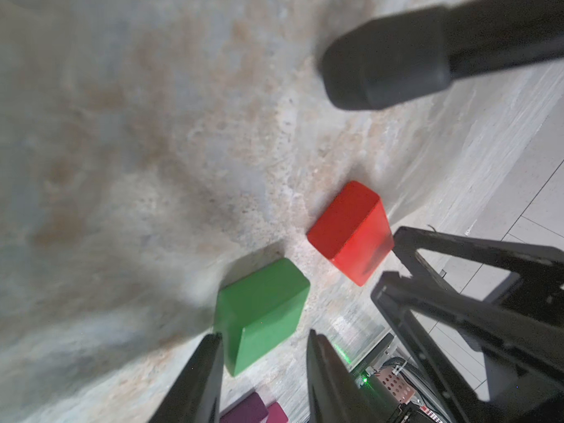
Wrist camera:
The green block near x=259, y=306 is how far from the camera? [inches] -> roughly 3.5 in
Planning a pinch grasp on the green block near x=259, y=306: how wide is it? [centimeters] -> roughly 3.3 cm
